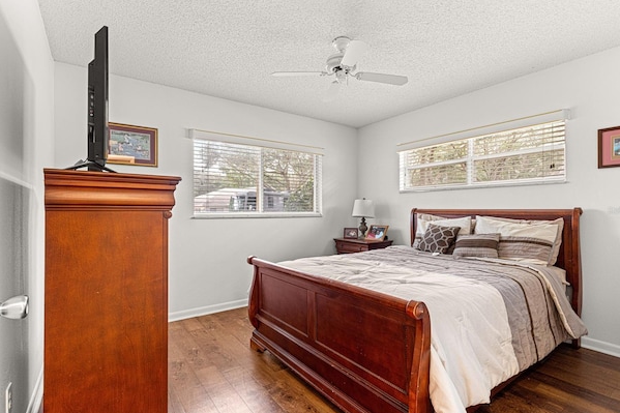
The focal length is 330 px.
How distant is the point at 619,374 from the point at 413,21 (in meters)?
2.88

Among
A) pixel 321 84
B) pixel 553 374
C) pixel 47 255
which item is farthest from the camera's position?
pixel 321 84

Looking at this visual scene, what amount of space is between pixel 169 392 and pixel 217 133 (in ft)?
8.85

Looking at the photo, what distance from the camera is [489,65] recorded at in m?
3.00

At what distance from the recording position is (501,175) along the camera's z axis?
11.4 ft

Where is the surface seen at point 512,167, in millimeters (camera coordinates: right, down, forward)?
(2071, -400, 3370)

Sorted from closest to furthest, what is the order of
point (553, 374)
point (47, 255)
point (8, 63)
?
point (47, 255), point (8, 63), point (553, 374)

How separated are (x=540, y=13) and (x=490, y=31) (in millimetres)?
309

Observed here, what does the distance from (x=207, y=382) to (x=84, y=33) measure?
2700 millimetres

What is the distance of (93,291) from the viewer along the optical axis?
1.21m

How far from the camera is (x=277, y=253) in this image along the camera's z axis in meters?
4.37

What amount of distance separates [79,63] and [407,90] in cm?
320

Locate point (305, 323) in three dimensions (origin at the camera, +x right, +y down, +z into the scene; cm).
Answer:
(-3, 81, 228)

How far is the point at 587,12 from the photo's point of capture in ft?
7.24

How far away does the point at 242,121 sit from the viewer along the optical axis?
4084mm

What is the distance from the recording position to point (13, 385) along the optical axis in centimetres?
148

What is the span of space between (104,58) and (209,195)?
2499 mm

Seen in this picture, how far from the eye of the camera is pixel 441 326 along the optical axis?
5.31 ft

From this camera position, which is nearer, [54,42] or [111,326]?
[111,326]

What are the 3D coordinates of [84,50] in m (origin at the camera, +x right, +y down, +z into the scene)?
(-1.87, -1.29, 2.79)

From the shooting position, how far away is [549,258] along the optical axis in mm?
2757

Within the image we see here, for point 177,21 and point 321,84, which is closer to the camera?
point 177,21

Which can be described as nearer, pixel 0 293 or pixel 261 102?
pixel 0 293
